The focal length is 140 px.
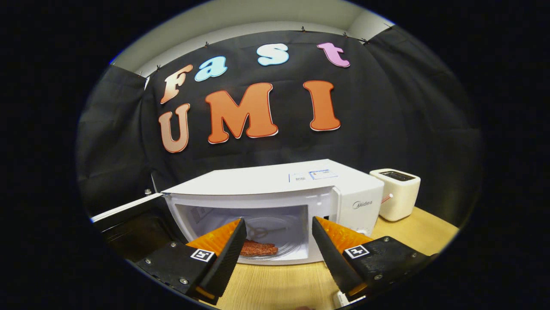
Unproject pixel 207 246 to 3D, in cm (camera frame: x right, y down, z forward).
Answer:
(-5.5, 7.9, 7.8)

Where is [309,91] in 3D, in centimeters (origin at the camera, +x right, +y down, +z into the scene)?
(16.3, -37.6, 59.6)

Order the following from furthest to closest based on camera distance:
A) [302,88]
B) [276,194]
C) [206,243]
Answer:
[302,88] → [276,194] → [206,243]

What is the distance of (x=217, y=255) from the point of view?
0.067m

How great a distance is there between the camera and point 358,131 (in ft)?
1.973

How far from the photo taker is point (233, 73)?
23.80 inches

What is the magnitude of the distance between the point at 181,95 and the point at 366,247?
3.238ft

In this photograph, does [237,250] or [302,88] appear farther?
[302,88]

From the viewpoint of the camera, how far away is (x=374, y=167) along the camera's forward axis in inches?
24.02

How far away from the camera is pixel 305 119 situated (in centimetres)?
60.8

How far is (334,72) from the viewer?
0.582m

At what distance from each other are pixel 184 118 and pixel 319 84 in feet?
2.491

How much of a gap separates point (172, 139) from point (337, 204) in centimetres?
85.1

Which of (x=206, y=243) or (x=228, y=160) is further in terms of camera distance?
(x=228, y=160)

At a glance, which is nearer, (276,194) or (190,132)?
(276,194)

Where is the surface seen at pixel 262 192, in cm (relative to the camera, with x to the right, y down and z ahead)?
(-1.9, 5.5, 18.9)

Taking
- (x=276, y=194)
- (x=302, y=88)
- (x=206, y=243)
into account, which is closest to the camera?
(x=206, y=243)

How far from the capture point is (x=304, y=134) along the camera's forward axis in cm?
61.4

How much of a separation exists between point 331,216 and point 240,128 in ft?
1.901

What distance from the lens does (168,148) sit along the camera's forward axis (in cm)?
62.6

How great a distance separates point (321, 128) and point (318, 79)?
31.4 cm

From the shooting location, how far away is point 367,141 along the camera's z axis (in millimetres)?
603

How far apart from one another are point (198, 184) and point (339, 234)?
28.8 cm
